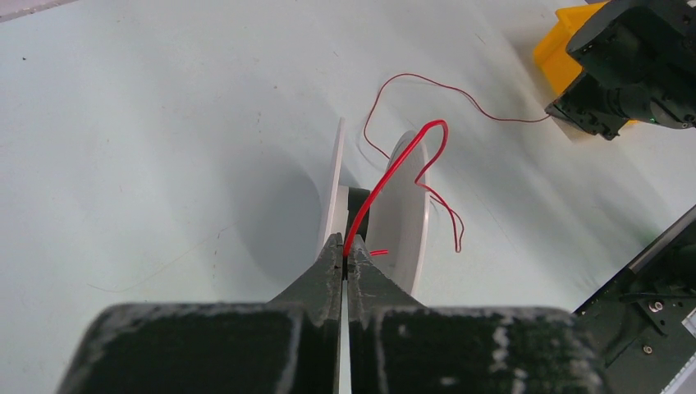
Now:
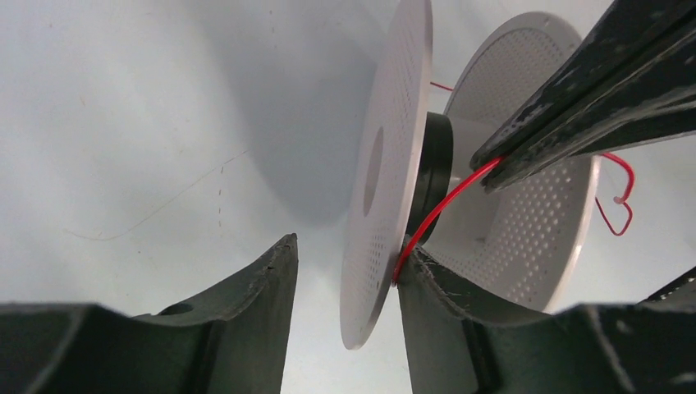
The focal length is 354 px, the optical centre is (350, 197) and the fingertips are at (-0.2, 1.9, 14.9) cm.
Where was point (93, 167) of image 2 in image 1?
[119, 236]
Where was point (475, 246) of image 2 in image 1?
[389, 269]
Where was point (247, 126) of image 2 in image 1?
[238, 205]
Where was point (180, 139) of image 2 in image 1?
[188, 214]
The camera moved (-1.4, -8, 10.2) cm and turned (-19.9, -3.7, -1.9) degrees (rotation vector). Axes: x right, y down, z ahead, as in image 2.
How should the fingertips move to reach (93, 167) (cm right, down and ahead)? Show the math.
Same point in image 1: (119, 236)
Lens distortion: small
Corrected for the turn = (119, 236) rotated by (19.9, 3.7, 1.9) degrees = (146, 105)
Parallax in y = 105 − 167 = -62 px
Pixels from centre = 105 − 197 = -92 px
Depth = (focal length × move down − pixels from centre × move ahead) ÷ parallax = (354 × (-8) − (-92) × 10.2) ÷ (-62) = (-2832 − (-938.4)) ÷ (-62) = -1893.6 ÷ (-62) = 30.5 cm
Right of the camera ≈ -22.5 cm
Down from the camera ≈ -2.7 cm
From the fingertips = (right, down, depth) − fingertips = (-22.5, -2.7, 30.5) − (-0.2, 1.9, 14.9) = (-22.3, -4.6, 15.6) cm
Would closing now pinch that exact spot? no
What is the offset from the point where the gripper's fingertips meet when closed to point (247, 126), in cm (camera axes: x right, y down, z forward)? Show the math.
Same point in image 1: (238, 205)
Lens distortion: small
Corrected for the turn = (238, 205) rotated by (19.9, 3.7, 1.9) degrees = (259, 75)
Parallax in y = 75 − 126 = -51 px
Pixels from centre = 75 − 197 = -122 px
Depth = (focal length × move down − pixels from centre × move ahead) ÷ parallax = (354 × (-8) − (-122) × 10.2) ÷ (-51) = (-2832 − (-1244.4)) ÷ (-51) = -1587.6 ÷ (-51) = 31.1 cm
Right of the camera = (x − centre x) × depth ÷ focal length = (247 − 350) × 31.1 ÷ 354 = -9.0 cm
Down from the camera = (y − centre y) × depth ÷ focal length = (126 − 197) × 31.1 ÷ 354 = -6.2 cm
From the fingertips = (right, down, depth) − fingertips = (-9.0, -6.2, 31.1) − (-0.2, 1.9, 14.9) = (-8.8, -8.1, 16.2) cm
Would closing now pinch that exact spot? no
